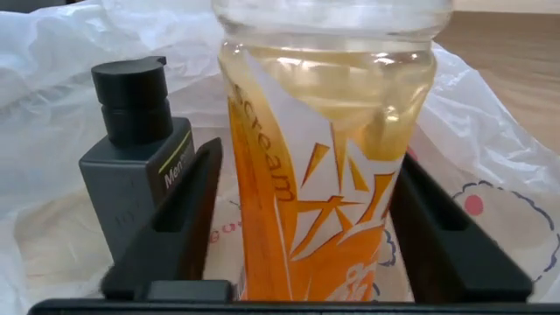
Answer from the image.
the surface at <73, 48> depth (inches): 5.6
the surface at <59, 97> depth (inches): 6.0
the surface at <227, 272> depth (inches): 7.2
